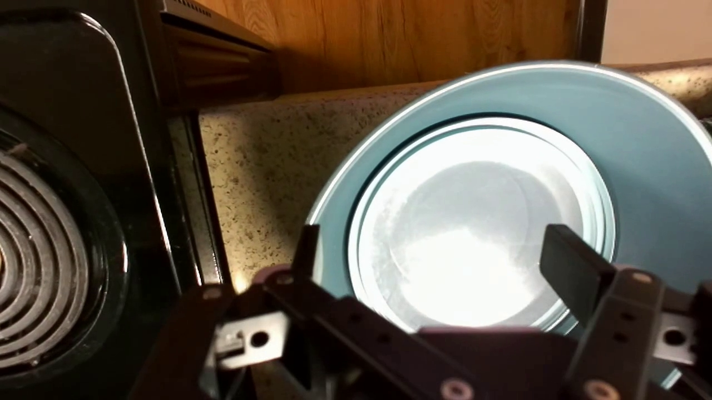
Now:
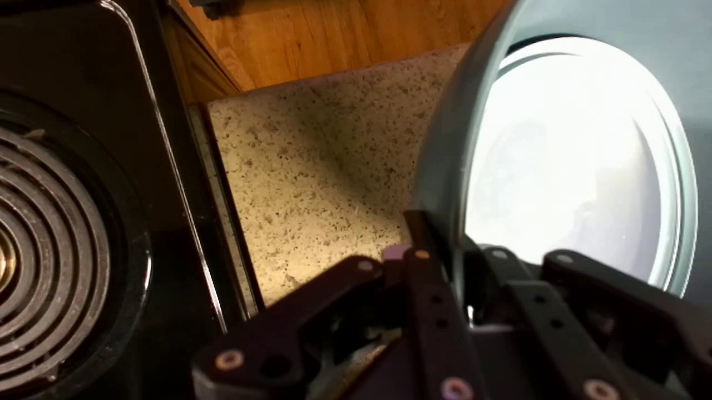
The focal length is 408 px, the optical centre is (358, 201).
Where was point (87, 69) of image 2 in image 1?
[70, 90]
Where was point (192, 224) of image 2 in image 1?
[168, 248]
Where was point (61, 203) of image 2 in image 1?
[43, 219]
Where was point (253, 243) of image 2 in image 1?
[233, 255]
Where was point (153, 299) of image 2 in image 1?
[129, 309]
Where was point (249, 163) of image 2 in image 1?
[235, 181]
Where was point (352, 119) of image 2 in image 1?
[345, 150]
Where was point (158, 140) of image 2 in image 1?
[140, 168]
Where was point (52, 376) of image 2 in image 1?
[35, 362]
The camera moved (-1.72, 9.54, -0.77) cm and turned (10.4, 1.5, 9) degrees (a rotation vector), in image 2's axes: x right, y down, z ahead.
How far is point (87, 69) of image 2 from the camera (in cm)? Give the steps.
In image 1: (70, 90)
Lens distortion: small
Without the rotation = (70, 90) rotated by (-10.4, -1.5, -9) degrees = (52, 211)
Shift in y = 211 − 69 = 142 px
Pixels from centre = 211 − 201 = 10 px
Depth = (focal length × move down − pixels from centre × move ahead) ÷ shift = (408 × 9.54 − 10 × (-0.77)) ÷ 142 = (3892.32 − (-7.7)) ÷ 142 = 3900.02 ÷ 142 = 27.5 cm
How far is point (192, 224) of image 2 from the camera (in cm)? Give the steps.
In image 1: (168, 248)
Lens distortion: small
Without the rotation = (168, 248) rotated by (-10.4, -1.5, -9) degrees = (162, 359)
Shift in y = 359 − 224 = 135 px
Pixels from centre = 359 − 201 = 158 px
Depth = (focal length × move down − pixels from centre × move ahead) ÷ shift = (408 × 9.54 − 158 × (-0.77)) ÷ 135 = (3892.32 − (-121.66)) ÷ 135 = 4013.98 ÷ 135 = 29.7 cm
